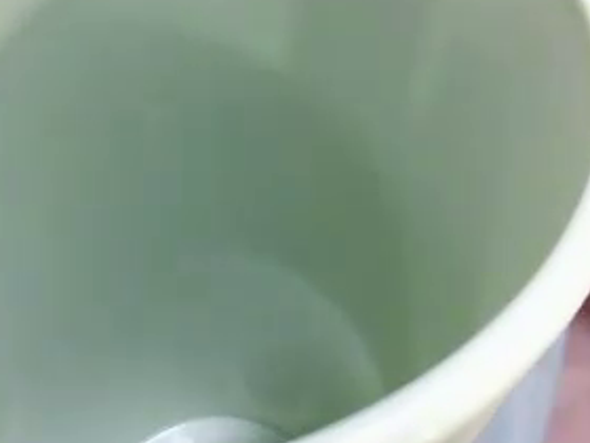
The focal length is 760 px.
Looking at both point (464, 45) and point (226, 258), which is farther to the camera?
point (226, 258)

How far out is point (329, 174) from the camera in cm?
13.1

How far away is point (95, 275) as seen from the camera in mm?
145

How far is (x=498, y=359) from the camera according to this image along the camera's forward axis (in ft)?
0.171

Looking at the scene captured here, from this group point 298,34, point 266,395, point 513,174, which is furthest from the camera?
point 266,395

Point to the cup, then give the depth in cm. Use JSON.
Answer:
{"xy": [133, 193], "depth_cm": 13.9}

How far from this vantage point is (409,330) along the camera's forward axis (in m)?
0.132

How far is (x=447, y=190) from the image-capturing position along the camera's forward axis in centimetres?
11.1

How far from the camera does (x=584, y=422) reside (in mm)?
498

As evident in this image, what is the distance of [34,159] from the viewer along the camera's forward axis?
0.413 feet

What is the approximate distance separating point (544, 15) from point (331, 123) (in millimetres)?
49

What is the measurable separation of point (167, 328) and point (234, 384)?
23 millimetres

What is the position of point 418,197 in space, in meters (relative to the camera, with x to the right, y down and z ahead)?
(0.019, -0.004, 0.118)

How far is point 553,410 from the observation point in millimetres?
495

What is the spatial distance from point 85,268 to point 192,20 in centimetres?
5.3

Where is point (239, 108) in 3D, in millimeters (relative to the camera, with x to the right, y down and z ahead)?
(-9, -19, 130)

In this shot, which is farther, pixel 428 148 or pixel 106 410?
pixel 106 410

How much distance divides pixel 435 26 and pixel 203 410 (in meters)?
0.110
